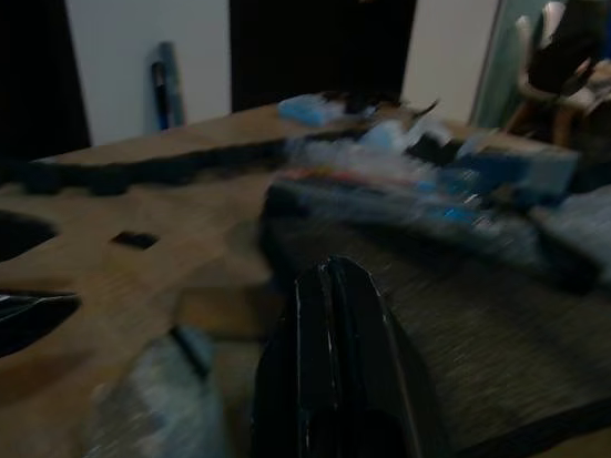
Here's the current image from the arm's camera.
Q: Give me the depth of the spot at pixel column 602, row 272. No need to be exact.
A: Around 0.20 m
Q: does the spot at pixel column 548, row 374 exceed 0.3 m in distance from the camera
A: No
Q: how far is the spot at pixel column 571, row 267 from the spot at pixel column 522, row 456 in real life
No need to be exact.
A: Around 0.10 m
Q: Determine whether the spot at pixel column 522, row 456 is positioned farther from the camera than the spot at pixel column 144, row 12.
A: No
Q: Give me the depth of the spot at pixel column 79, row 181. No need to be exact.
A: Around 0.39 m
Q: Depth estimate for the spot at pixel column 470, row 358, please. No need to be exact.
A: Around 0.15 m
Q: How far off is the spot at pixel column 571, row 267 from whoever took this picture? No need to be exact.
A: Around 0.21 m
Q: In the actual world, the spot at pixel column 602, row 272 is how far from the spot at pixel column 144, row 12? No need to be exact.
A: Around 0.84 m
